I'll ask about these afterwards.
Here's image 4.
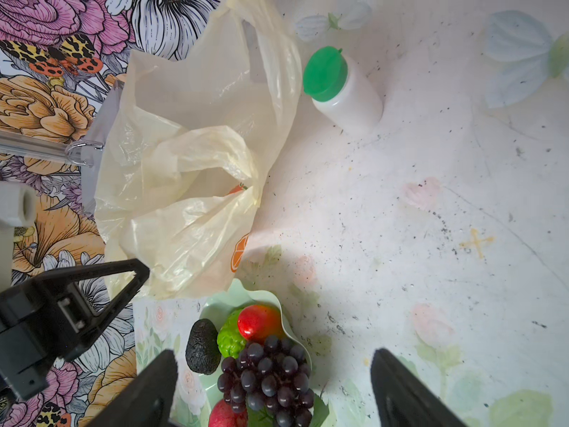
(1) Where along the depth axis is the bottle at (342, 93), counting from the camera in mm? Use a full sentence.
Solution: From the viewpoint of this photo, the bottle at (342, 93) is 231 millimetres away.
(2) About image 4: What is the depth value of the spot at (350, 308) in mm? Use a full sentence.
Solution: Looking through the camera, the spot at (350, 308) is about 304 millimetres away.
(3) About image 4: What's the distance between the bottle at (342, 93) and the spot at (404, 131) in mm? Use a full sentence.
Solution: Measured in 3D, the distance from the bottle at (342, 93) to the spot at (404, 131) is 98 millimetres.
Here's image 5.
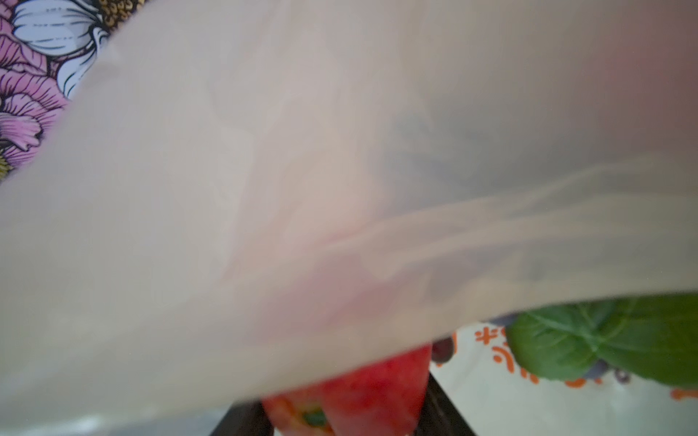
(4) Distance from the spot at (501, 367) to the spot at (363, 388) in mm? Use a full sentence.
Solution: As the crow flies, the spot at (363, 388) to the spot at (501, 367) is 144 millimetres.
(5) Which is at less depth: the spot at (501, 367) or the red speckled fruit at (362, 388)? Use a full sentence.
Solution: Of the red speckled fruit at (362, 388) and the spot at (501, 367), the one nearer the lens is the red speckled fruit at (362, 388).
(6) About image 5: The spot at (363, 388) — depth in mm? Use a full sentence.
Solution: The estimated depth of the spot at (363, 388) from the camera is 62 millimetres.
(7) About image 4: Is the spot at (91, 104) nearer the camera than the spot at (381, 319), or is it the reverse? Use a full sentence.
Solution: Of the spot at (91, 104) and the spot at (381, 319), the lower depth value goes to the spot at (381, 319).
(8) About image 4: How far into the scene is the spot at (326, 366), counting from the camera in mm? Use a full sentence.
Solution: The spot at (326, 366) has a depth from the camera of 318 millimetres.
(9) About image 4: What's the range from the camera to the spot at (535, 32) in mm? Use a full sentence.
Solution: The camera sees the spot at (535, 32) at a depth of 226 millimetres.
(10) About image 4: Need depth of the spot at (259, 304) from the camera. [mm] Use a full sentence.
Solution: The range from the camera to the spot at (259, 304) is 329 millimetres.
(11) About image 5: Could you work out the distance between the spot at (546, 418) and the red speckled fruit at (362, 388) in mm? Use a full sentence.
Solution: A straight line from the spot at (546, 418) to the red speckled fruit at (362, 388) would be 140 millimetres long.
